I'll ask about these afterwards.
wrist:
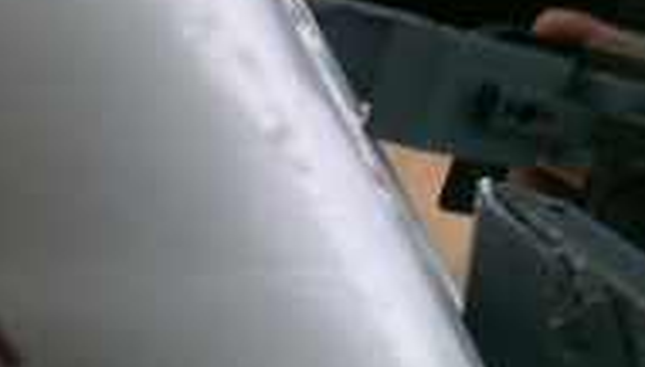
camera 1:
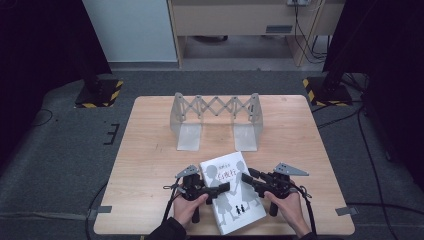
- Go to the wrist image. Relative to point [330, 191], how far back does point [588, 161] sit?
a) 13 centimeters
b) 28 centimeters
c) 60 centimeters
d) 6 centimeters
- a
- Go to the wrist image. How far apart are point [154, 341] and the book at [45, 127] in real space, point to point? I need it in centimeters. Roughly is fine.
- 2 centimeters
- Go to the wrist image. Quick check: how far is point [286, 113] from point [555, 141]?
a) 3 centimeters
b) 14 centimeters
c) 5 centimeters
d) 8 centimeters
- b
